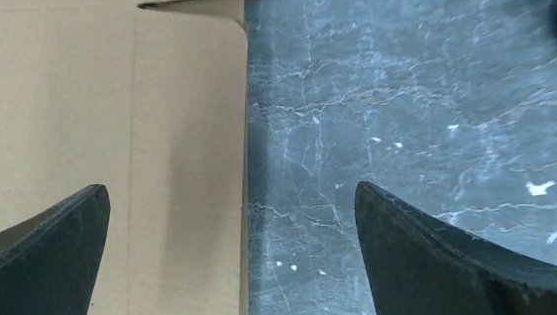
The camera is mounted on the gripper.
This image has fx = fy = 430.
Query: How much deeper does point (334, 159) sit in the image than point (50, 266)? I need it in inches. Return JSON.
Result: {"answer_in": 4.5}
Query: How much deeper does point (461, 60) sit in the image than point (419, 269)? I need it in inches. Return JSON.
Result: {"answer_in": 4.2}
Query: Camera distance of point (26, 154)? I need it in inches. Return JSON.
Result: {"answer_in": 8.0}
